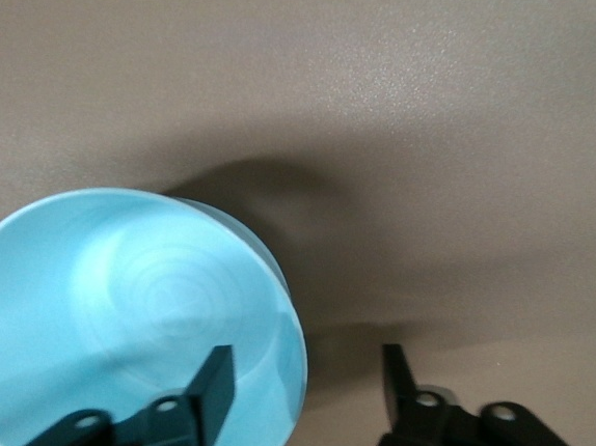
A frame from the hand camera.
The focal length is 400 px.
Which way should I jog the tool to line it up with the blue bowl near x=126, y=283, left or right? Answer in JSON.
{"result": "left"}
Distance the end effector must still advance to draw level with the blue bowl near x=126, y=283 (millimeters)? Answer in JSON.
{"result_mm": 16}
